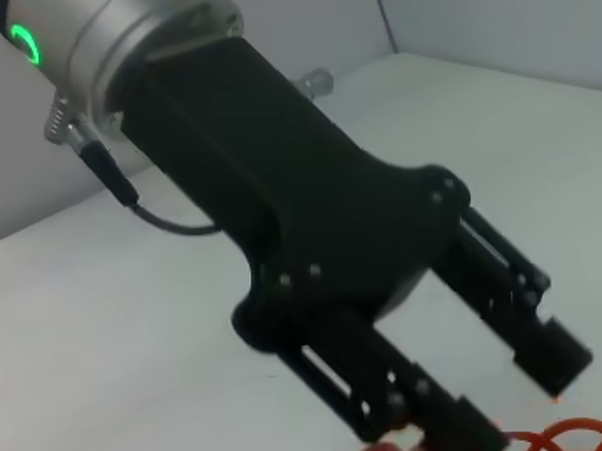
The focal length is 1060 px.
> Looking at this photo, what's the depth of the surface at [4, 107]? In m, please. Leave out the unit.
0.893
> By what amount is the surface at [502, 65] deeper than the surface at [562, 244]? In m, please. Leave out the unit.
0.295
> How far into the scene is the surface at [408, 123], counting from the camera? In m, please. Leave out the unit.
0.824
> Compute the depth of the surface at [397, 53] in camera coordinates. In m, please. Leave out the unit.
1.014
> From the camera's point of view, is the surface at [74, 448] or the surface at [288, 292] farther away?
surface at [74, 448]
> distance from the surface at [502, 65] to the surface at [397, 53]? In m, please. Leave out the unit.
0.175
